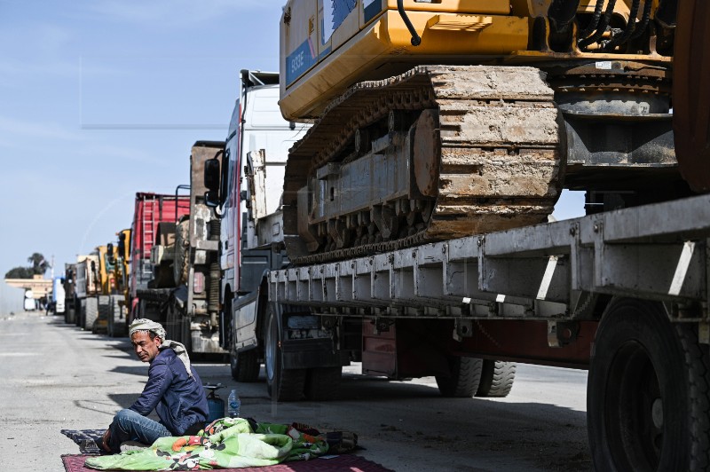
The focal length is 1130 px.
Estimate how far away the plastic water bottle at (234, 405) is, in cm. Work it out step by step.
Endpoints: (234, 389), (234, 417)
Actual span ≈ 21.7 cm
Apparent span = 417 - 389 = 28 px
Depth = focal length * actual span / apparent span = 1130 * 21.7 / 28 = 875.8 cm
